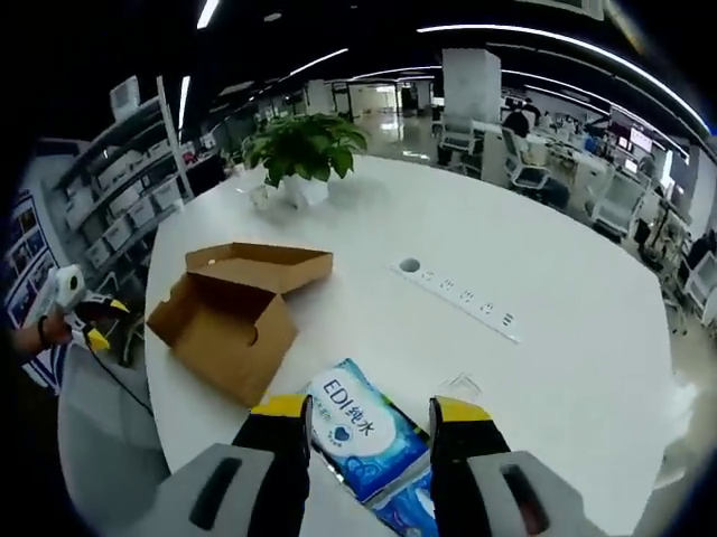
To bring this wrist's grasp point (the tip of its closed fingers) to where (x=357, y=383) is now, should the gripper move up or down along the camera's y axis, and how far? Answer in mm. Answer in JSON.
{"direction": "down", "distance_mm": 47}

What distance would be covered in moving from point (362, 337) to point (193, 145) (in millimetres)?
6477

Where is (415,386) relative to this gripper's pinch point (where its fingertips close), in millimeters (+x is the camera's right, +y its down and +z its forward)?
(47, 74, 165)

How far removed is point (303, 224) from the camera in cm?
63.7

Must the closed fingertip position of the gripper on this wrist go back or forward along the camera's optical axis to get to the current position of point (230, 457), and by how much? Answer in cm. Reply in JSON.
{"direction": "back", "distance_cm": 7.8}

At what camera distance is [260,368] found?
289 mm

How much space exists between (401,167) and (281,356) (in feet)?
3.057

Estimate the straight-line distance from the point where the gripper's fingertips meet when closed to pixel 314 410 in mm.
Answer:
136

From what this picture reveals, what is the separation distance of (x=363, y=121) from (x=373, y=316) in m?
6.438

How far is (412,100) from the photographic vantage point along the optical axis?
4330mm

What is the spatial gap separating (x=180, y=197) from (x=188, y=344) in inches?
82.97

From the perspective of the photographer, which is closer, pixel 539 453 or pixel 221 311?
pixel 539 453

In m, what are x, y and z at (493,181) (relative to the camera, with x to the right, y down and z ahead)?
(1.538, -1.348, 2.472)

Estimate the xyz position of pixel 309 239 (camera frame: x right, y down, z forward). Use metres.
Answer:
(-0.153, -0.123, 0.572)

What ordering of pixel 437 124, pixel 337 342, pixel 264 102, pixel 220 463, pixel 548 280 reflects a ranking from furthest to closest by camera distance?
pixel 264 102
pixel 437 124
pixel 548 280
pixel 337 342
pixel 220 463

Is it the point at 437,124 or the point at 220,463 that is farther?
the point at 437,124

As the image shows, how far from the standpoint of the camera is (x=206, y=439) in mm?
239

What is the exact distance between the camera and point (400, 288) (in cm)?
42.3

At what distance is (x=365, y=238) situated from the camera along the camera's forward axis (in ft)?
1.794

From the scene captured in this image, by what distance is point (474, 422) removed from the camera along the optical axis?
0.080 meters

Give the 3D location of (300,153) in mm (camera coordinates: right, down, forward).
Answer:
(-193, -374, 557)

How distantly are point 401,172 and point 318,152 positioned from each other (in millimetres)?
432

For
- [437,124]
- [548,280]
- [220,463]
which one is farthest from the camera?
[437,124]

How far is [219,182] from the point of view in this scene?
2113 millimetres

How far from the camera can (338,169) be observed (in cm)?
63.7

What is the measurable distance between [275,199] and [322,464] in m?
0.883

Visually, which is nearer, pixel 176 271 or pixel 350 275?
pixel 350 275
